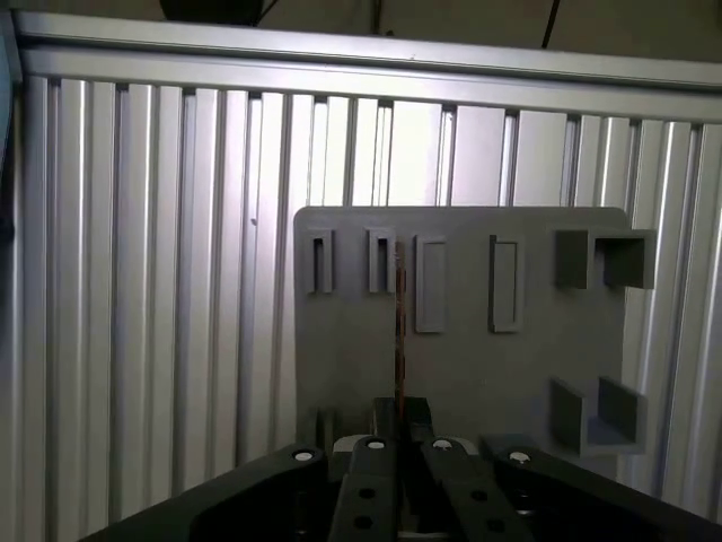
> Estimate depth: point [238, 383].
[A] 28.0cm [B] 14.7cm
A
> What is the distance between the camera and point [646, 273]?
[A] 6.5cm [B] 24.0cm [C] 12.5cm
B
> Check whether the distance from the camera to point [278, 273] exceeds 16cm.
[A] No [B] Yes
B
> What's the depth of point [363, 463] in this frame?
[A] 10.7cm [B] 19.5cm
A
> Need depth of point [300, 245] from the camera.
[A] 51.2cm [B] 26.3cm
B
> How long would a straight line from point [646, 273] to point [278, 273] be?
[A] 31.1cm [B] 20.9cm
B
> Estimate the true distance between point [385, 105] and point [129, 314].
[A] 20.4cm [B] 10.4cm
A
